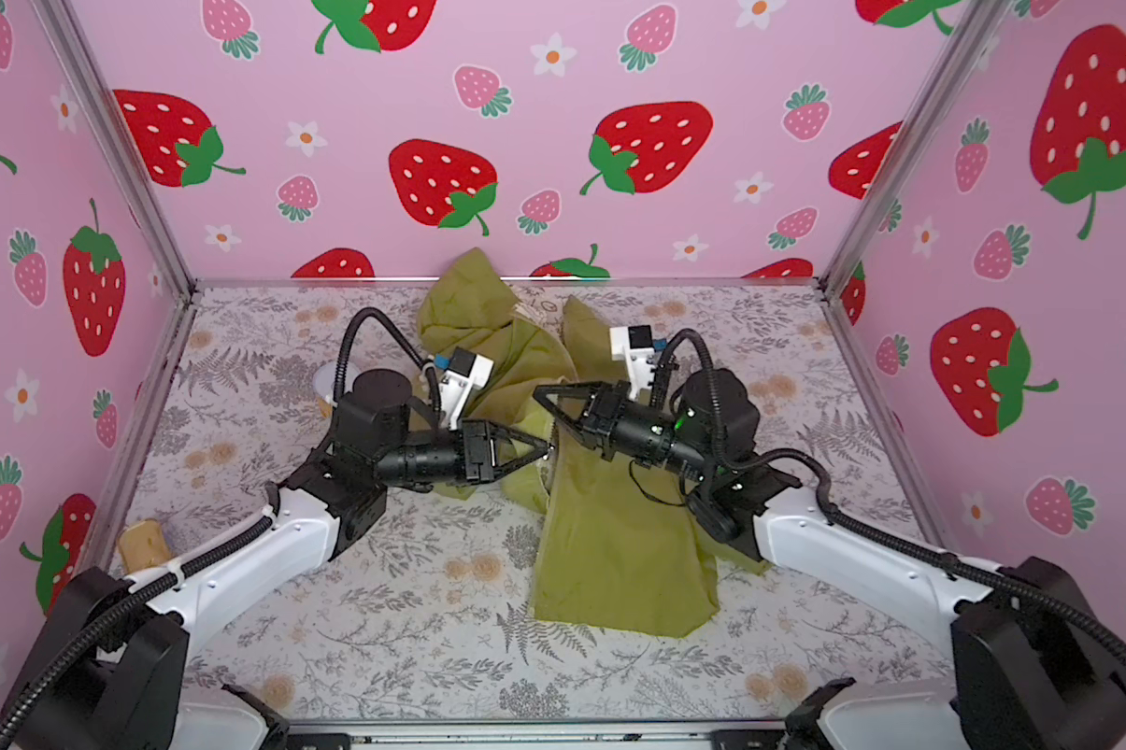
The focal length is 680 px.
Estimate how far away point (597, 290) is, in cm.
124.0
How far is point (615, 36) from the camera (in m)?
0.937
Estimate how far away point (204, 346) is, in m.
1.153
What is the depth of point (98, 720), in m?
0.422
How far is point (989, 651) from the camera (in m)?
0.425
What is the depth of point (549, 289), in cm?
125.0
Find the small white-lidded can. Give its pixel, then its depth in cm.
(324, 385), 102.5 cm
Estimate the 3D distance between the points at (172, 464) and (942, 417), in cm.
111.3
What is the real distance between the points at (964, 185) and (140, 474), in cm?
124.5
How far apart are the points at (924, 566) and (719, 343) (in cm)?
69.1
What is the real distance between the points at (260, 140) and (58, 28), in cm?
28.6
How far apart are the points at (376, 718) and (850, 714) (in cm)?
50.0
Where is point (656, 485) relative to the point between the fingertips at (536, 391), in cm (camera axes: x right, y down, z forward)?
11.9, 9.4, -5.8
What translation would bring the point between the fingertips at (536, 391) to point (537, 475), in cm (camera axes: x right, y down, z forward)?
1.3, 11.9, 12.9
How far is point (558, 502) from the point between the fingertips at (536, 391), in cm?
21.3
